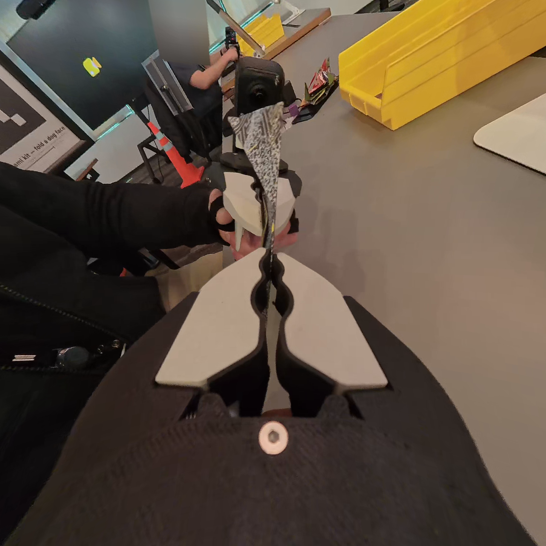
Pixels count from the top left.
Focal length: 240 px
**Question:** Estimate the distance between the camera and the surface at 75,27. [feet]
**Answer:** Approximately 8.3 feet

**Question:** Please tell me whether the surface at 11,2 or the surface at 414,21 is farther from the camera.
**Answer:** The surface at 11,2

**Question:** Is the surface at 107,100 nearer to the camera than the surface at 469,344, or the other way round?
**Answer:** The surface at 469,344

**Question:** Estimate depth: the surface at 43,46. [feet]
**Answer:** Approximately 8.5 feet

